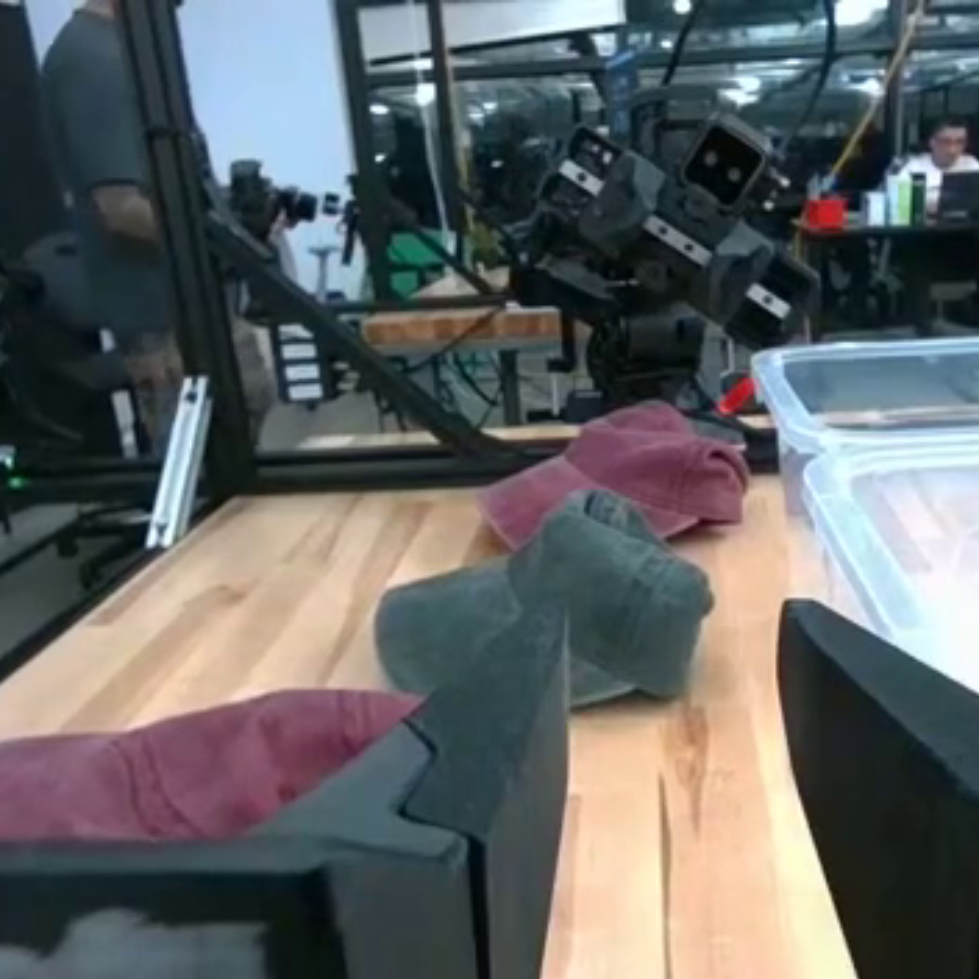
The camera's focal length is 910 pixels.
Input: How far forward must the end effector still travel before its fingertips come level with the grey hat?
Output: 312 millimeters
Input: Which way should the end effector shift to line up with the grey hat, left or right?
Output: left
